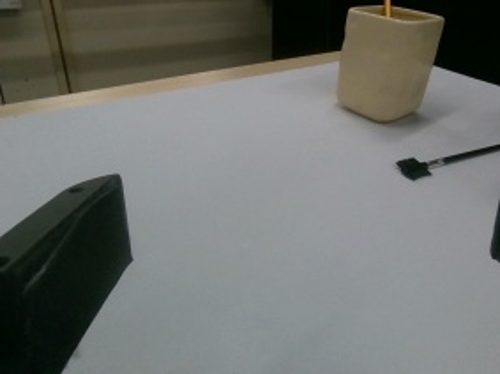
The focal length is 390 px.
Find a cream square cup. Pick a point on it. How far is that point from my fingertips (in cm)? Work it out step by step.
Where the fingertips would meet: at (305, 188), depth ≈ 11.4 cm
Cream square cup: at (389, 44), depth ≈ 38.0 cm
Ahead = object depth - fingertip depth = 38.0 - 11.4 = 26.6 cm
Right of the fingertips ≈ 10.6 cm
Down from the fingertips ≈ -12.5 cm
Total distance = sqrt(ahead^2 + right^2 + down^2) = sqrt(26.6^2 + 10.6^2 + (-12.5)^2) = 31.2 cm
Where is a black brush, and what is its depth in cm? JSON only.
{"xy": [414, 168], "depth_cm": 33.7}
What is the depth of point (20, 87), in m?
1.324
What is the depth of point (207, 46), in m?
1.736
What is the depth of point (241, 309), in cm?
20.3
